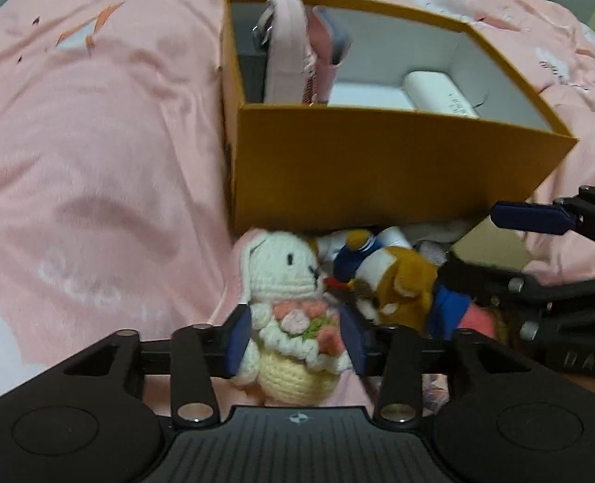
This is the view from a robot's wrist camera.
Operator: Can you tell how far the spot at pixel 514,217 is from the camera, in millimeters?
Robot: about 183 millimeters
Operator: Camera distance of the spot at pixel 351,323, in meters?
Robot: about 0.117 meters
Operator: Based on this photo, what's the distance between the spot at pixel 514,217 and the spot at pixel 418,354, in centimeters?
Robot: about 14.5 centimeters
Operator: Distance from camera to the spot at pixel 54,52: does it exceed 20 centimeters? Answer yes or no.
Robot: yes
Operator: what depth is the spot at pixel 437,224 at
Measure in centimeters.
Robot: about 25.1 centimeters
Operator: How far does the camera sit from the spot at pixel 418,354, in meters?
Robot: about 0.086 meters
